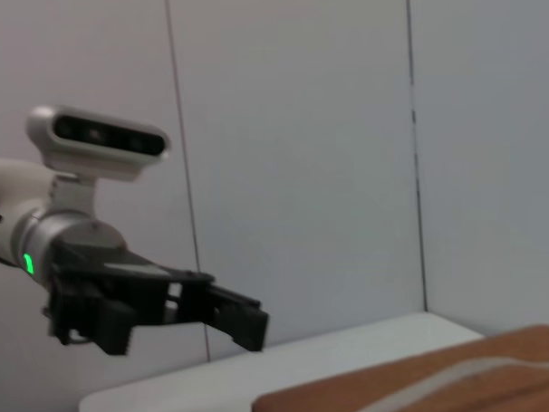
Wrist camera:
Seen from the camera, point (x=236, y=198) lies at a depth of 0.92 m.
distance from point (x=416, y=330) to point (x=288, y=46) is roughly 0.53 m
Point (x=8, y=344) sits 0.80 m from the camera.
In camera coordinates, point (x=416, y=330) has a depth of 0.96 m.
